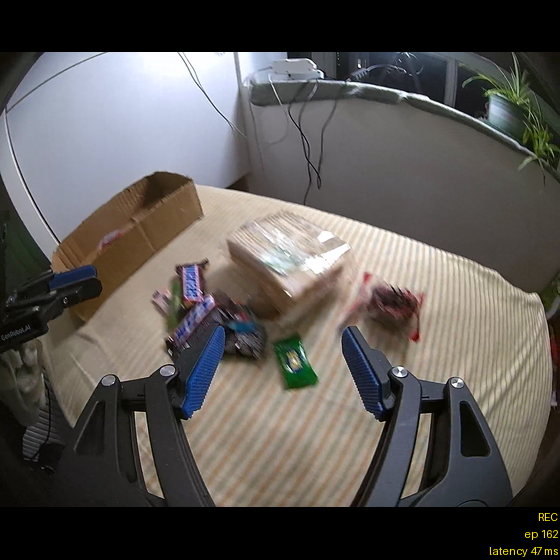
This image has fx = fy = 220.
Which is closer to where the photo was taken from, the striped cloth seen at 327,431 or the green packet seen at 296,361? Looking at the striped cloth seen at 327,431 and the green packet seen at 296,361, the camera sits closer to the striped cloth.
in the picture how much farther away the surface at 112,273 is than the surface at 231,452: Behind the surface at 231,452, at a greater camera distance, sits the surface at 112,273, by 9.5 cm.
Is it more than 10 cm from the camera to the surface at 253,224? yep
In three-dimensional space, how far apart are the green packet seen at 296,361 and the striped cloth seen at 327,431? The green packet seen at 296,361 and the striped cloth seen at 327,431 are 6.6 cm apart.
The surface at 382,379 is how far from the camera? The picture puts the surface at 382,379 at a depth of 6.8 cm.
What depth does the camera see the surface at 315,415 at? The surface at 315,415 appears at a camera distance of 14.3 cm.
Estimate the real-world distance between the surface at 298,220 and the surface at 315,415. The real-world distance between the surface at 298,220 and the surface at 315,415 is approximately 19.4 cm.
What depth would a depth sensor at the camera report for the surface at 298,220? The camera is separated from the surface at 298,220 by 23.4 cm.
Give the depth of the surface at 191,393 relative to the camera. The distance between the lens and the surface at 191,393 is 6.5 cm.
